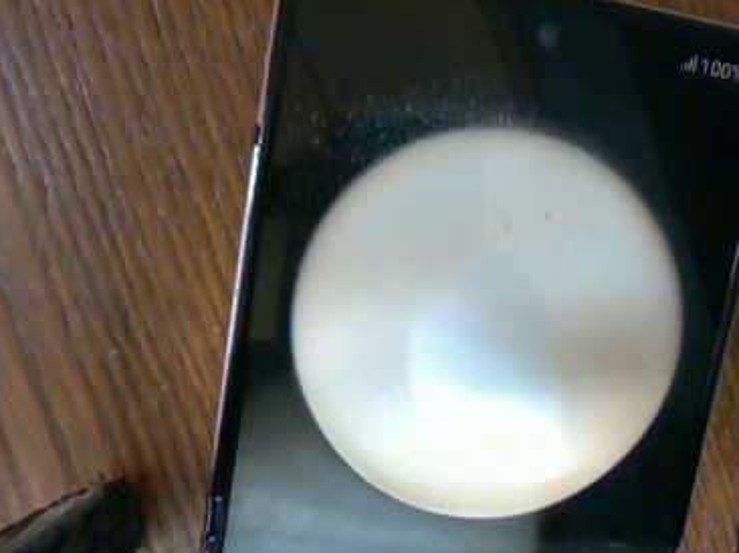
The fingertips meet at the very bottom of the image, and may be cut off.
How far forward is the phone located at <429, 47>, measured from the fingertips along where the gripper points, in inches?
1.0 in.
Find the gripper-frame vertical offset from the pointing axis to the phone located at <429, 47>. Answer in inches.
Up 2.5 in.
